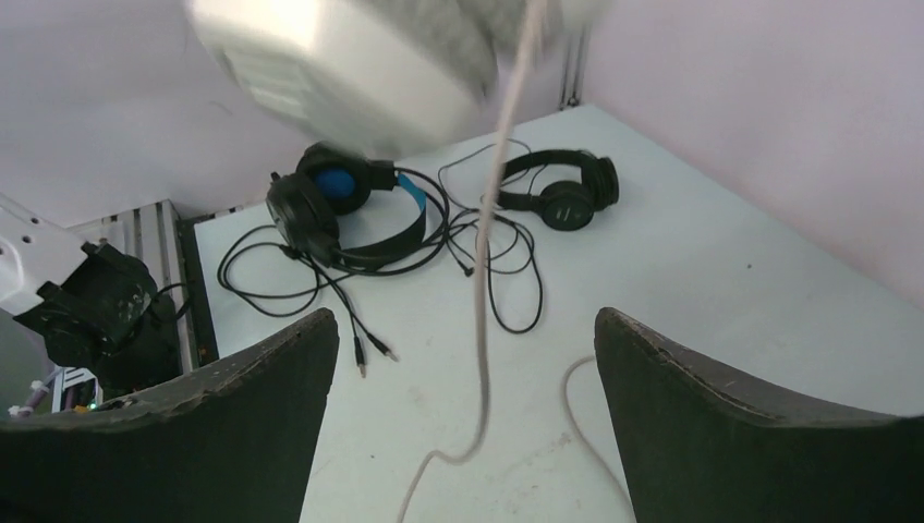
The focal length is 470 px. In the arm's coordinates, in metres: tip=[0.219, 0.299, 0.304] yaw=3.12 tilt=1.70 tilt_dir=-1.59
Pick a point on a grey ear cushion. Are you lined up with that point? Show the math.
Grey ear cushion: pixel (444, 29)
Spot straight below the gripper: below the picture
Error right in the picture: about -0.003 m
Error up in the picture: about 0.054 m
Picture right, in the arm's axes = (cos(yaw), sin(yaw)) = (cos(3.12), sin(3.12)) = (-1.000, 0.022)
Picture up, in the arm's axes = (-sin(yaw), cos(yaw)) = (-0.022, -1.000)
Move = error right * picture right + error up * picture up = -0.003 * (-1.000, 0.022) + 0.054 * (-0.022, -1.000) = (0.002, -0.054) m
Goal = tip + move = (0.219, 0.299) + (0.002, -0.054) = (0.221, 0.245) m
Length of the move = sqrt(0.002^2 + (-0.054)^2) = 0.054 m
Lined up (within 0.02 m)? 0.054 >= 0.02, so no
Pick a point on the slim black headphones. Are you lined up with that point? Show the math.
Slim black headphones: pixel (316, 195)
Spot straight below the gripper: below the picture
Error right in the picture: about -0.184 m
Error up in the picture: about 0.355 m
Picture right, in the arm's axes = (cos(yaw), sin(yaw)) = (cos(3.12), sin(3.12)) = (-1.000, 0.022)
Picture up, in the arm's axes = (-sin(yaw), cos(yaw)) = (-0.022, -1.000)
Move = error right * picture right + error up * picture up = -0.184 * (-1.000, 0.022) + 0.355 * (-0.022, -1.000) = (0.176, -0.359) m
Goal = tip + move = (0.219, 0.299) + (0.176, -0.359) = (0.395, -0.060) m
Length of the move = sqrt(0.176^2 + (-0.359)^2) = 0.400 m
Lined up (within 0.02 m)? 0.400 >= 0.02, so no
